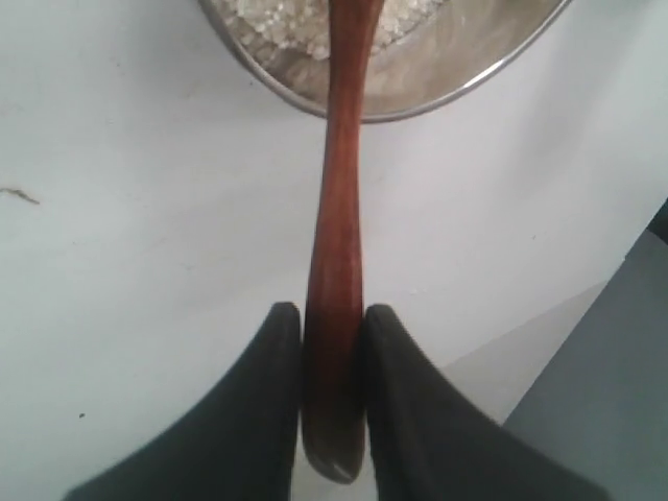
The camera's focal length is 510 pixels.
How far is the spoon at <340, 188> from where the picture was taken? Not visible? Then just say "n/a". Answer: 11.2 cm.
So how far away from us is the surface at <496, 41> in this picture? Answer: 16.5 cm.
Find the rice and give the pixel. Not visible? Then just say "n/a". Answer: <271, 27>
